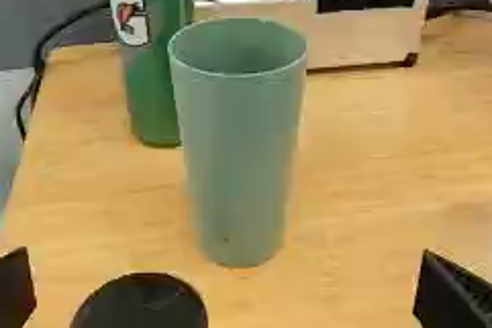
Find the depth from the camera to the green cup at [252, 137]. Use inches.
Around 11.6 in

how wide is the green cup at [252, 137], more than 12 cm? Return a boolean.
False

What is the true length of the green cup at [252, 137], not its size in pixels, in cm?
Around 18.1 cm

